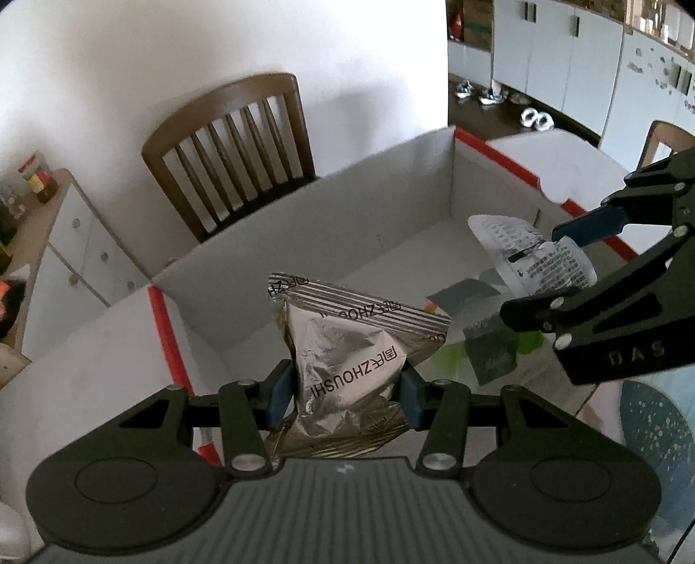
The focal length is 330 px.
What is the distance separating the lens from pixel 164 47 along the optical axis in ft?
1.808

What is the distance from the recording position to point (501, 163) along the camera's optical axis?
0.227 metres

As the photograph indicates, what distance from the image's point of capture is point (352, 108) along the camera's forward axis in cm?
94.9

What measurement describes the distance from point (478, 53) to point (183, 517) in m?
2.790

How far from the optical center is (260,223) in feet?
0.706

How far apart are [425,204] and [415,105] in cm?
96.6

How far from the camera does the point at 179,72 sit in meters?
0.626

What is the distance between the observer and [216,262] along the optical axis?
21.3 cm

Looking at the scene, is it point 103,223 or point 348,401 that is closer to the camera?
point 348,401

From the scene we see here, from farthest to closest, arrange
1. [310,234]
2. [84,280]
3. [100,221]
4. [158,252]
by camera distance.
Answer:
[158,252]
[100,221]
[84,280]
[310,234]

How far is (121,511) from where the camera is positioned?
0.124ft

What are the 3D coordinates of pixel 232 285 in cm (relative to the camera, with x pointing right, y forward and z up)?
(-8.4, 23.3, 0.3)

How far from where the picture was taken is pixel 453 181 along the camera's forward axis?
297mm

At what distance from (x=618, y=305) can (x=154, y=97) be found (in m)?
0.963

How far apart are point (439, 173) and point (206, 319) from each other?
240 millimetres

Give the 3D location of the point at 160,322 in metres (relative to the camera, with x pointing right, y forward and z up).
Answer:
(-0.112, 0.174, -0.020)

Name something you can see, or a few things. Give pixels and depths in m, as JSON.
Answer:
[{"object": "white cardboard box", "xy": [329, 226], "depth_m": 0.252}, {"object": "crinkled silver foil snack packet", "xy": [352, 364], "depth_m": 0.138}, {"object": "pouch", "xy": [529, 256], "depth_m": 0.157}]

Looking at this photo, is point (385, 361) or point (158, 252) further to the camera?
point (158, 252)
